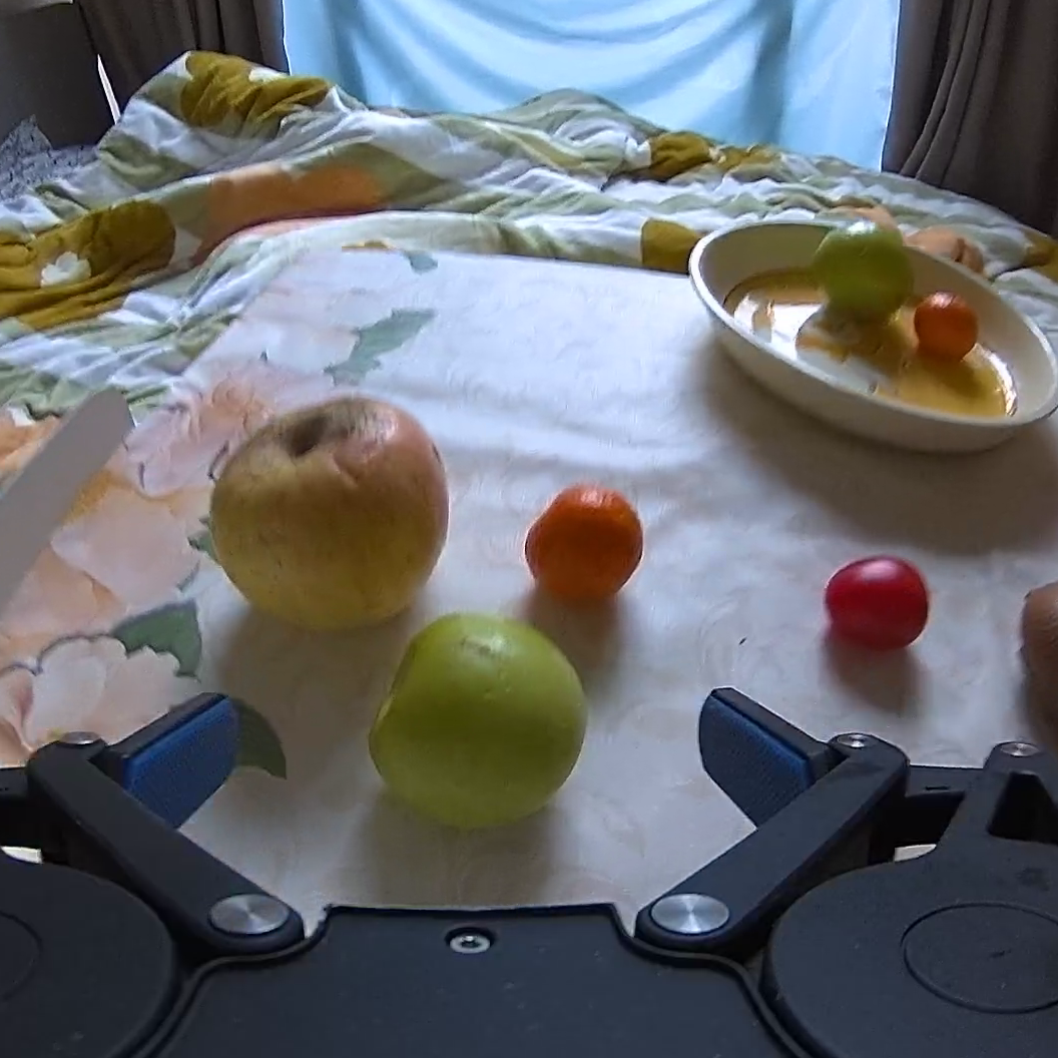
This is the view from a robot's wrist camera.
Input: Could you estimate how far the green apple seen at 478,731 is from the camera?
[a] 264 mm
[b] 152 mm
[c] 459 mm
[d] 797 mm
Output: b
Input: Any idea how wide the orange seen at 583,546 is?
[a] 21 mm
[b] 32 mm
Output: b
Input: Pick the nearer of the orange seen at 583,546 and the plate.
[a] the orange
[b] the plate
Output: a
